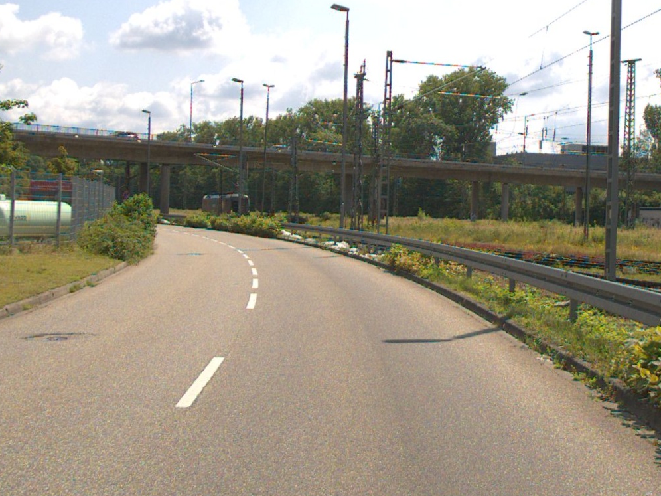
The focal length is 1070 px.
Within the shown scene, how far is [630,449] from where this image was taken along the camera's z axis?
7110 mm

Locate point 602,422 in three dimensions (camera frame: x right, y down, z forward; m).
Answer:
(2.03, 1.24, 7.91)

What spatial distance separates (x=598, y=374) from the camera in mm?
9737

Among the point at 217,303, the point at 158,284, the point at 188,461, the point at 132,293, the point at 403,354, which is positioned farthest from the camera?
the point at 158,284

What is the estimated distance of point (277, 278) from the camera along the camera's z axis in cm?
2444

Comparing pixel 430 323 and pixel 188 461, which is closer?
pixel 188 461

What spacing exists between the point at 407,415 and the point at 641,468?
7.06ft

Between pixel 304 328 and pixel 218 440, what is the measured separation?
22.9 ft

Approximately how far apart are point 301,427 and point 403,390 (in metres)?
1.94

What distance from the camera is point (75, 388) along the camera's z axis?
957 centimetres

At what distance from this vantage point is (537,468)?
21.3 feet

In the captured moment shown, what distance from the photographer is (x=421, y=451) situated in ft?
22.8

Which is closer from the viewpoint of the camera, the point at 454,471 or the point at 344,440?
the point at 454,471

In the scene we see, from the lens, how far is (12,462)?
6.80 m

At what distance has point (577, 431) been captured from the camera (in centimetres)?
754

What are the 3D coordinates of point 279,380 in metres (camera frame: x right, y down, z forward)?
(-0.47, 1.17, 10.01)

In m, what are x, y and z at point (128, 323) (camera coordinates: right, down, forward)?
(-2.77, 0.99, 14.96)

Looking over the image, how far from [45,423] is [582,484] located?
400 cm

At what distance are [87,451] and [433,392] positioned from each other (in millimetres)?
3257

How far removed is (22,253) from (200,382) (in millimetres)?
19401

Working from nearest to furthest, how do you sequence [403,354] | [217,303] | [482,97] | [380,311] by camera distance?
[403,354], [380,311], [217,303], [482,97]

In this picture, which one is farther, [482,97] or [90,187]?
[482,97]

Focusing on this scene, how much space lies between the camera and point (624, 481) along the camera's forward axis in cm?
614
